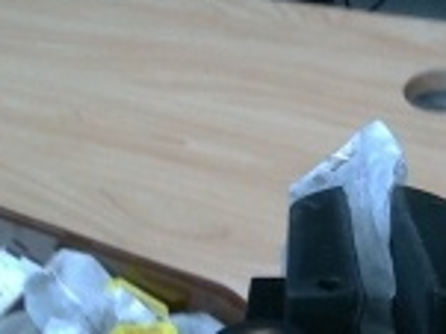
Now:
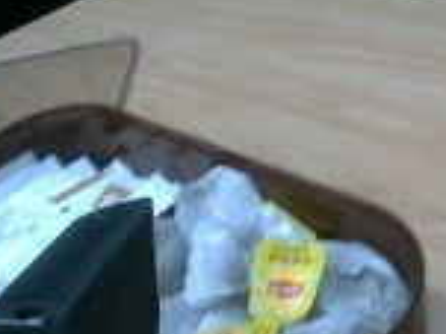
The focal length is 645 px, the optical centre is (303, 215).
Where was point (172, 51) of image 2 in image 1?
[3, 85]
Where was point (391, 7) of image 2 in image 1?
[224, 21]
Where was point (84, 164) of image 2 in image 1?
out of view
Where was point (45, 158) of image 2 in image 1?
out of view
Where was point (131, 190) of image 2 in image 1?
out of view
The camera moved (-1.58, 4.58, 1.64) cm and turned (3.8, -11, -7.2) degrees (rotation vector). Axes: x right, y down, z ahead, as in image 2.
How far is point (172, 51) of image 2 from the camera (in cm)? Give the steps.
Match in image 1: (3, 85)
Lens distortion: small
Corrected for the turn = (3, 85) rotated by (-3.8, 11, 7.2) degrees = (159, 109)
Shift in y = 109 − 51 = 58 px
Pixels from centre = 109 − 215 = -106 px
Depth = (focal length × move down − pixels from centre × move ahead) / shift = (645 × 4.58 − (-106) × 1.64) / 58 = (2954.1 − (-173.84)) / 58 = 3127.94 / 58 = 53.9 cm
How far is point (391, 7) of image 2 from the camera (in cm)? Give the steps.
Match in image 1: (224, 21)
Lens distortion: small
Corrected for the turn = (224, 21) rotated by (-3.8, 11, 7.2) degrees = (370, 67)
Shift in y = 67 − 7 = 60 px
Pixels from centre = 67 − 215 = -148 px
Depth = (focal length × move down − pixels from centre × move ahead) / shift = (645 × 4.58 − (-148) × 1.64) / 60 = (2954.1 − (-242.72)) / 60 = 3196.82 / 60 = 53.3 cm
